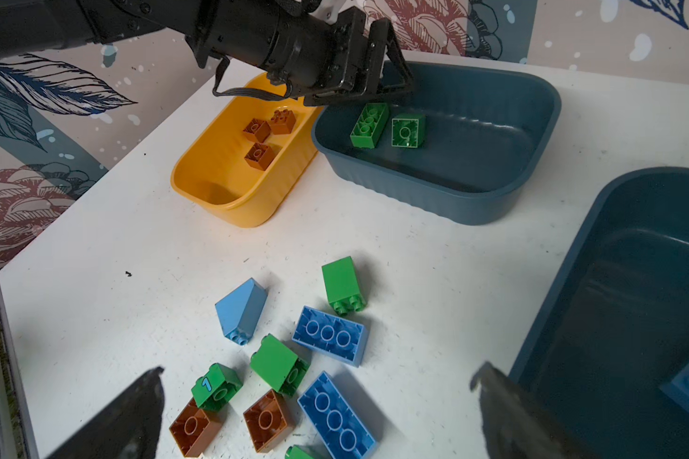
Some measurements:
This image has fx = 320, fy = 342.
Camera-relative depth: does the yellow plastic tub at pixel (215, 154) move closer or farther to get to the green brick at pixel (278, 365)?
closer
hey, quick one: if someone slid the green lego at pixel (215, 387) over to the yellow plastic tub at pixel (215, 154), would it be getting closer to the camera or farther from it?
farther
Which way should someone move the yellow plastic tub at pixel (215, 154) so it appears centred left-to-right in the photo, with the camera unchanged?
right
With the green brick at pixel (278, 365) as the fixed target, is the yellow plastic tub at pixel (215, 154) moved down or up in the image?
down
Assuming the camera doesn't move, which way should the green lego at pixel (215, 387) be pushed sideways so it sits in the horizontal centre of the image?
right
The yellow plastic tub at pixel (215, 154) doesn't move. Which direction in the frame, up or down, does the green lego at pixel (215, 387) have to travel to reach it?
up
